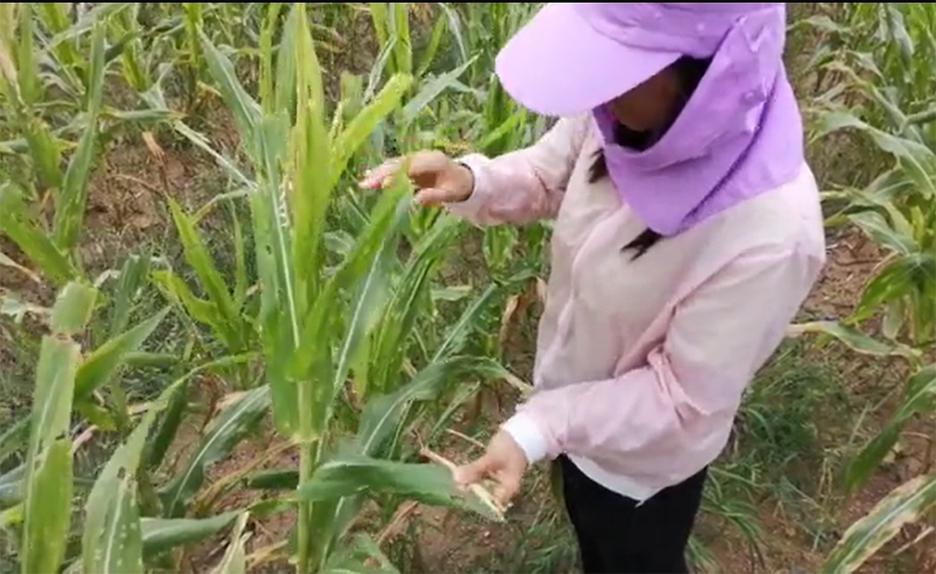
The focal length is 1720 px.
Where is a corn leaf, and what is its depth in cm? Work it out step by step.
Position in the image: (81, 154)
Edge pixels: (63, 251), (106, 22)
Size in pixels = sqrt((106 - 63)**2 + (251 - 22)**2) = 233 px
Physical size ~ 38.1 cm
Distance = focal length * physical size / size in pixels = 1720 * 38.1 / 233 = 281.3 cm
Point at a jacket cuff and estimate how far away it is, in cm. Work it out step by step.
Position in the image: (476, 188)
Edge pixels: (466, 217), (479, 154)
Size in pixels = sqrt((479 - 466)**2 + (217 - 154)**2) = 64 px
Physical size ~ 9.3 cm
Distance = focal length * physical size / size in pixels = 1720 * 9.3 / 64 = 249.9 cm
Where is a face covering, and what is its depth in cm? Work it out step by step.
Position in the image: (716, 135)
Edge pixels: (639, 217), (783, 13)
Size in pixels = sqrt((783 - 639)**2 + (217 - 13)**2) = 250 px
Physical size ~ 30.8 cm
Distance = focal length * physical size / size in pixels = 1720 * 30.8 / 250 = 211.9 cm
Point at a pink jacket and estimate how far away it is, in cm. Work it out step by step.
Position in the image: (644, 313)
Edge pixels: (588, 116), (694, 473)
Size in pixels = sqrt((694 - 588)**2 + (473 - 116)**2) = 372 px
Physical size ~ 49.3 cm
Distance = focal length * physical size / size in pixels = 1720 * 49.3 / 372 = 227.9 cm
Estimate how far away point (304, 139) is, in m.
2.090
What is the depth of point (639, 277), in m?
2.232
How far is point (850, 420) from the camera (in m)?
3.415
